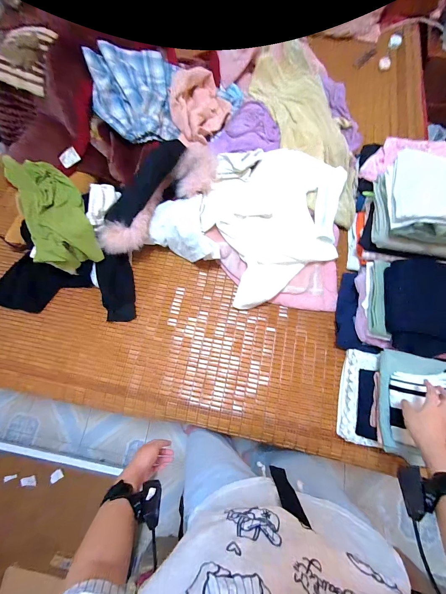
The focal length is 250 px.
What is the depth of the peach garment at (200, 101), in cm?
95.3
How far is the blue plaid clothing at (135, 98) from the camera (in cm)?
93.0
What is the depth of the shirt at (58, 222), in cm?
82.7
